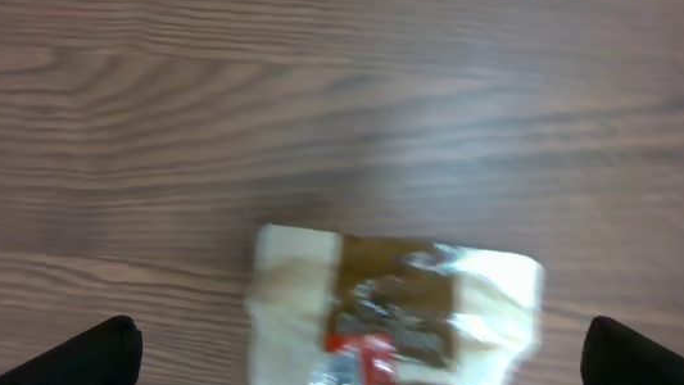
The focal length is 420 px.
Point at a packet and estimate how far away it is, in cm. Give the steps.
Pixel: (395, 333)
Edge pixels: (253, 324), (537, 324)
Apparent span = 537 − 253 = 284 px
Real span ≈ 15.5 cm
Depth = focal length × real span / apparent span = 420 × 15.5 / 284 = 22.9 cm
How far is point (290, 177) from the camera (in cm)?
24.2
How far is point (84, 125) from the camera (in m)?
0.246
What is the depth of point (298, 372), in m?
0.220
